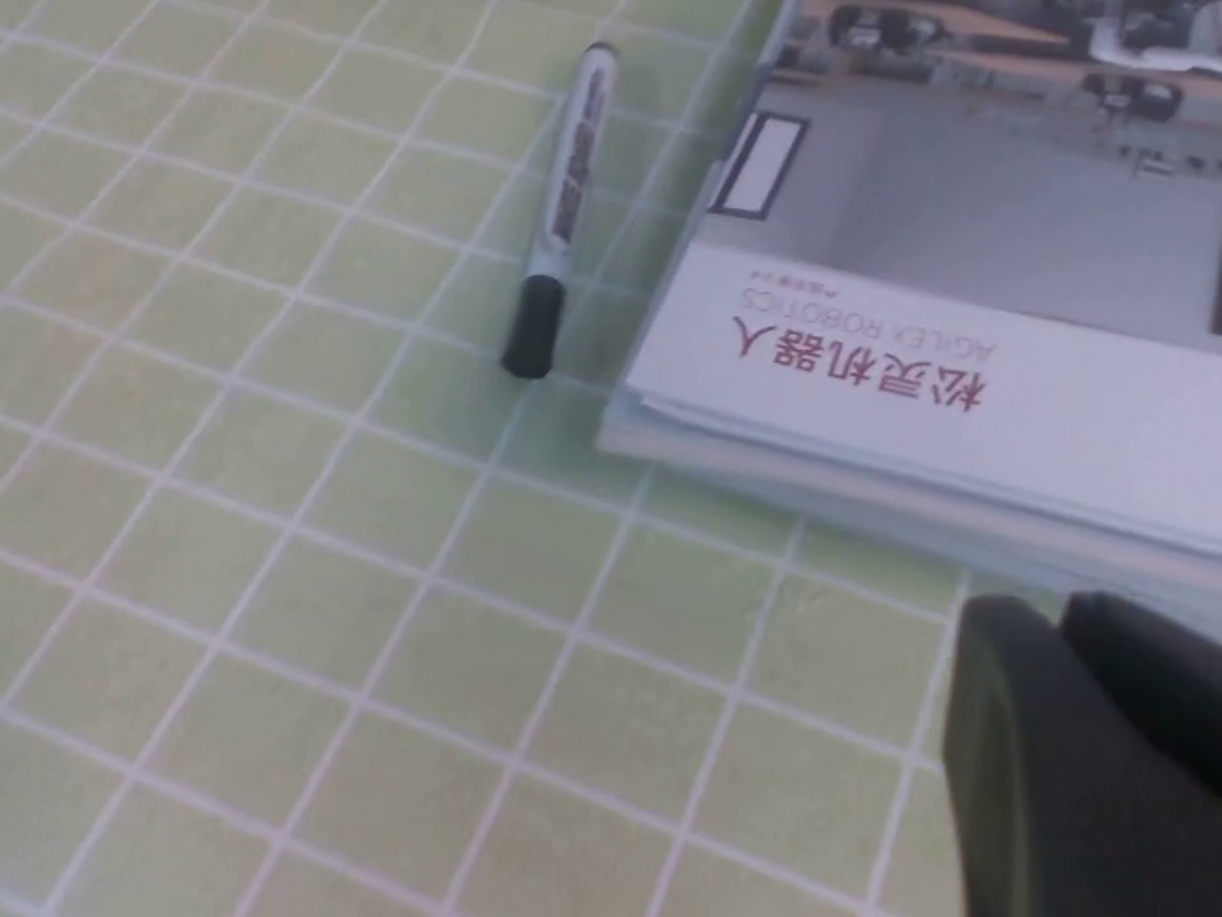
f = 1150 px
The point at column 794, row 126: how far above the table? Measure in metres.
0.058m.
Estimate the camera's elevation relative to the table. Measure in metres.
0.301m.
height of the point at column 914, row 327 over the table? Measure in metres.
0.058m.
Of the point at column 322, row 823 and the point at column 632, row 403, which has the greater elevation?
The point at column 632, row 403.
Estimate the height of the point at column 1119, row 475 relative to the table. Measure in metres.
0.058m.
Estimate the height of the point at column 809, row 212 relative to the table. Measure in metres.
0.058m.
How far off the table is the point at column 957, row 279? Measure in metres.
0.058m.
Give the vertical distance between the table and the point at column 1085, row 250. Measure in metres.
0.058m.
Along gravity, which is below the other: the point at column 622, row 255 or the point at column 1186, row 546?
The point at column 622, row 255.
